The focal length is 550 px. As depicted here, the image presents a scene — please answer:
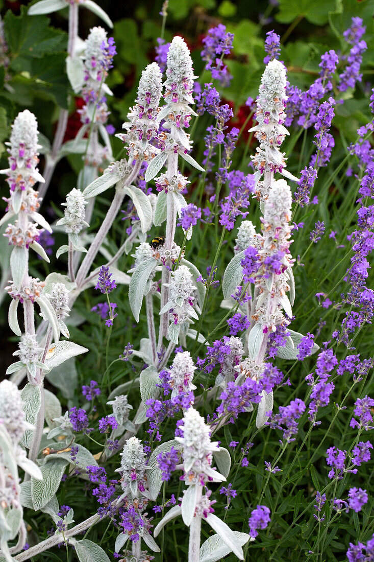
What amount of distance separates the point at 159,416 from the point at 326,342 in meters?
0.50

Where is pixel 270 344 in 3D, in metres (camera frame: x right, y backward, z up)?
(0.23, -1.51, -0.17)

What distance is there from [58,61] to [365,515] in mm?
2407

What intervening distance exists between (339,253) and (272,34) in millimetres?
896

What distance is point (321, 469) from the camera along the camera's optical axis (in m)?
2.05

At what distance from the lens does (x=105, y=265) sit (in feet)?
6.33

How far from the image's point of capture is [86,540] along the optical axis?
62.2 inches

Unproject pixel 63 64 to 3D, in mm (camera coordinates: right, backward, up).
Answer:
(-619, -2771, 1084)

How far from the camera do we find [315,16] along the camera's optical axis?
3.36 metres

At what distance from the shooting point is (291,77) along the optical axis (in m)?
3.04

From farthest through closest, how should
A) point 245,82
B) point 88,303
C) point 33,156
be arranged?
point 245,82
point 88,303
point 33,156

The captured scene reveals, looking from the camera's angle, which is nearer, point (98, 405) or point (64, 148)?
point (98, 405)

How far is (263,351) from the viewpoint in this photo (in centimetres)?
152

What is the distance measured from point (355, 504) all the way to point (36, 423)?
97 centimetres

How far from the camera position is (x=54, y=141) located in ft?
9.18

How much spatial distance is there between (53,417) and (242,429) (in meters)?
0.68

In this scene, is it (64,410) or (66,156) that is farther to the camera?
(66,156)

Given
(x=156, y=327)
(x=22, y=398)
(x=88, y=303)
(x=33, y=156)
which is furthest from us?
(x=88, y=303)

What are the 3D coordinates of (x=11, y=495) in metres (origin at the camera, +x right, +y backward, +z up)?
(-0.38, -1.19, -0.46)

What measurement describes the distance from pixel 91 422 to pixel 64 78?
1.74 meters

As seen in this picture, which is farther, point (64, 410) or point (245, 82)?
point (245, 82)

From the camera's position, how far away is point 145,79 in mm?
1559

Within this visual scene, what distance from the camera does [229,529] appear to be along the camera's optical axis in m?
1.32
